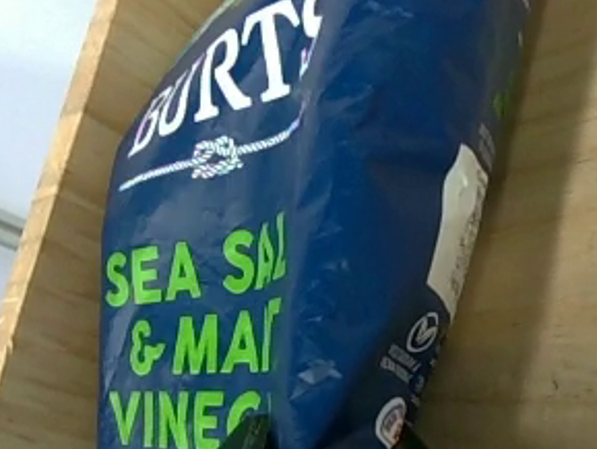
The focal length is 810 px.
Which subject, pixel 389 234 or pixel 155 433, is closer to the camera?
pixel 389 234

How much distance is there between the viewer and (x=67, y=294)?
0.693 feet

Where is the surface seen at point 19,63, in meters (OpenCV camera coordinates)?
(-0.189, -0.108, 0.573)

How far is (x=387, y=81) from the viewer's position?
126 millimetres

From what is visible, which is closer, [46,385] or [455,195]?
[455,195]

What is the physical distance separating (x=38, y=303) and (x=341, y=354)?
0.12 m

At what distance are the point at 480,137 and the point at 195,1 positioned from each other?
0.462 feet

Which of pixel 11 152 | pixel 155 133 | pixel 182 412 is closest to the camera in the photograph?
pixel 182 412

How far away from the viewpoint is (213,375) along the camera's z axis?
15.7 centimetres

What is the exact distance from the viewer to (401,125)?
0.408 ft

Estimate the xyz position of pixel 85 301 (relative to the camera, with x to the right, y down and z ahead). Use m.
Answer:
(-0.056, 0.020, 0.213)

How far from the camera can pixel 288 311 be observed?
0.12 metres

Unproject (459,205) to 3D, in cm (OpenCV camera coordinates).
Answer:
(2.5, -0.3, 12.7)

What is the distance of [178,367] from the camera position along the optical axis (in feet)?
0.55

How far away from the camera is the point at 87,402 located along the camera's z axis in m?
0.21

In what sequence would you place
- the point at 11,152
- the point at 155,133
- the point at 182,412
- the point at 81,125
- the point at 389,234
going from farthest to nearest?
the point at 11,152
the point at 81,125
the point at 155,133
the point at 182,412
the point at 389,234

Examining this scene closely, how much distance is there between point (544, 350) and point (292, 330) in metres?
0.06

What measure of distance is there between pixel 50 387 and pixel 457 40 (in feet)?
0.44

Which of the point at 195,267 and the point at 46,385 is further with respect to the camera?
the point at 46,385

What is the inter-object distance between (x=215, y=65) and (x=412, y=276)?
0.08 meters

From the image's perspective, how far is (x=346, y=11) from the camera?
136 mm

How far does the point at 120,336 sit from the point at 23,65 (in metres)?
0.43

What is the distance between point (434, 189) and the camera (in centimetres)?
12.5
